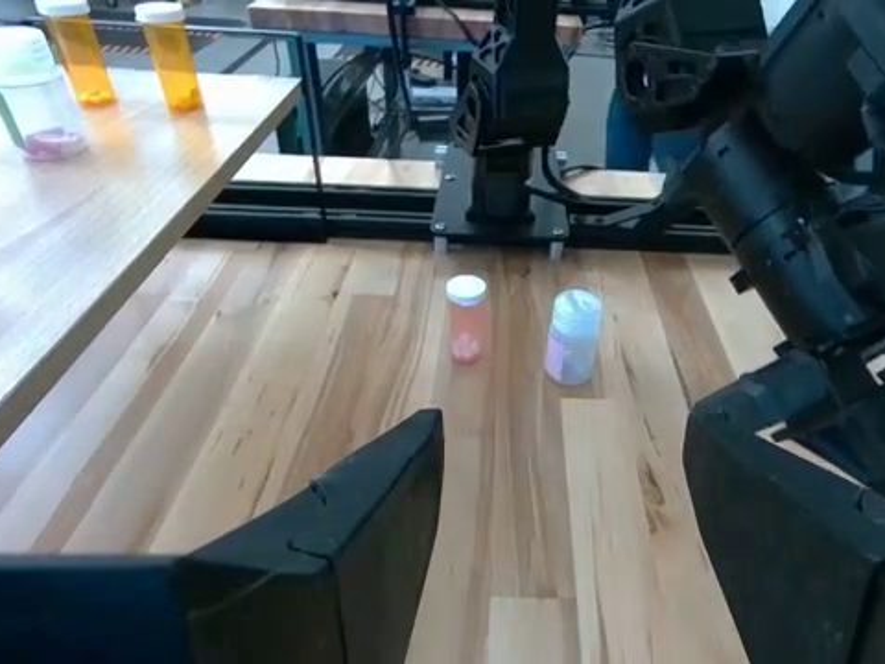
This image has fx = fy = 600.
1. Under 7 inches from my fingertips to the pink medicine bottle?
no
